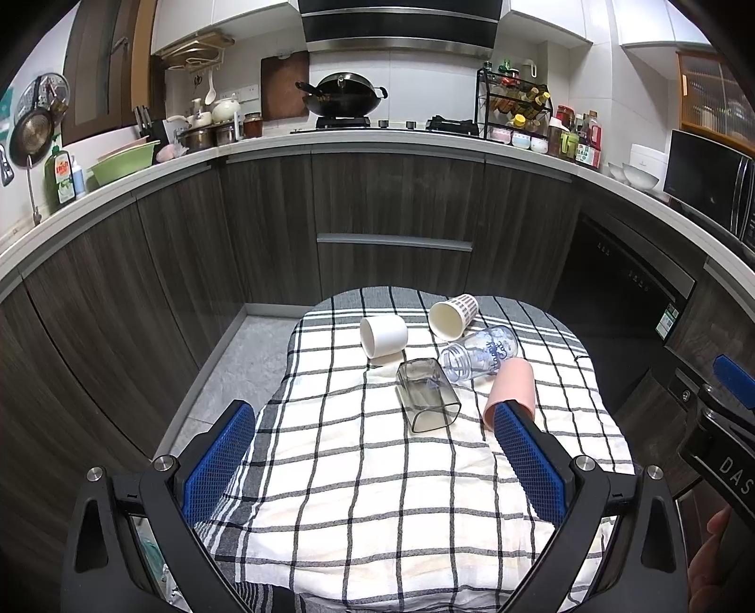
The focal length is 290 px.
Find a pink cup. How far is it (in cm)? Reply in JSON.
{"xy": [512, 389], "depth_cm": 35.1}
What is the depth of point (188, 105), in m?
1.024
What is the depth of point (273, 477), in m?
0.313
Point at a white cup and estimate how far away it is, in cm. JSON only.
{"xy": [383, 335], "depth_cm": 45.6}
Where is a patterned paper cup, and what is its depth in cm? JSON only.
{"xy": [453, 315], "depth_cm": 50.1}
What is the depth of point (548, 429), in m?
0.366
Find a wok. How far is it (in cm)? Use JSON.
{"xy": [347, 96], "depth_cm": 87.1}
